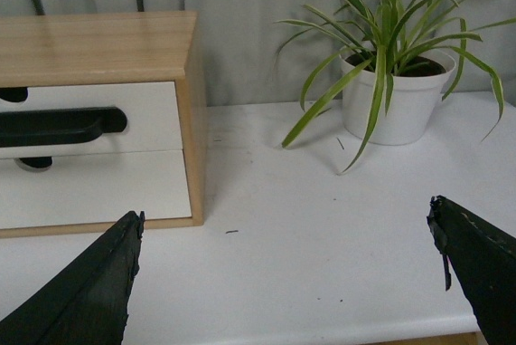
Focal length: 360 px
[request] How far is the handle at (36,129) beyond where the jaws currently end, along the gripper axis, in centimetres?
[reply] 21.9cm in the pointing direction.
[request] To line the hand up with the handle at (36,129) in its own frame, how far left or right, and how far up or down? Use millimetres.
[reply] The gripper should go 205mm left and 98mm down.
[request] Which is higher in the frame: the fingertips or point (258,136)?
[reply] In the frame, point (258,136) appears higher than the fingertips.
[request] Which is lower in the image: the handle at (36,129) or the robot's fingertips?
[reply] In the image, the robot's fingertips appear lower than the handle at (36,129).
